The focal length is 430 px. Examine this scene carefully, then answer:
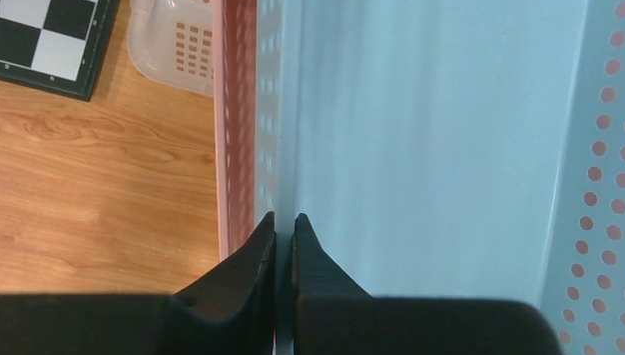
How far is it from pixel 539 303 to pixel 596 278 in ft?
0.123

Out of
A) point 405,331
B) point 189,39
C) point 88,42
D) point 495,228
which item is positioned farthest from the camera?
point 88,42

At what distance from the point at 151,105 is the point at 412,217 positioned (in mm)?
279

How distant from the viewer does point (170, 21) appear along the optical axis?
31.8cm

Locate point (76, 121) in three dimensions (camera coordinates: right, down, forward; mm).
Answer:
(-213, -51, 380)

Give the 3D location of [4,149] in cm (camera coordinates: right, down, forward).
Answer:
(-26.9, -2.4, 36.6)

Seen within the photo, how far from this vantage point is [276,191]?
13.5cm

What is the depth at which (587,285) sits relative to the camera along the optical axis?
24.2 cm

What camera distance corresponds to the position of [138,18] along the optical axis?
0.385m

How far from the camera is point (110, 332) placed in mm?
32

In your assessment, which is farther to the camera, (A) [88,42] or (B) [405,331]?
(A) [88,42]

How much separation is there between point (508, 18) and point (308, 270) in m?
0.194

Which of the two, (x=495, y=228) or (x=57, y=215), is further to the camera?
(x=57, y=215)

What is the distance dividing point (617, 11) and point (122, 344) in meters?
0.277

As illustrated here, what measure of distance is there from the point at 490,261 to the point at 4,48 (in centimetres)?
40.4

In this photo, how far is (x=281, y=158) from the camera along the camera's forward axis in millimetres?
132

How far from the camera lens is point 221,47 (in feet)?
0.789

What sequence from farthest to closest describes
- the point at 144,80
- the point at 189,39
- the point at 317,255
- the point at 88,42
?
1. the point at 144,80
2. the point at 88,42
3. the point at 189,39
4. the point at 317,255

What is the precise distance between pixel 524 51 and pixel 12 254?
1.383 feet

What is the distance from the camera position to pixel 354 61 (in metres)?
0.202

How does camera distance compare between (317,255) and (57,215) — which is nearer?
(317,255)

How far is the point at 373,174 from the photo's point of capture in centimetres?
21.5

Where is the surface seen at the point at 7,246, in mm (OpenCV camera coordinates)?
(-265, 60, 367)
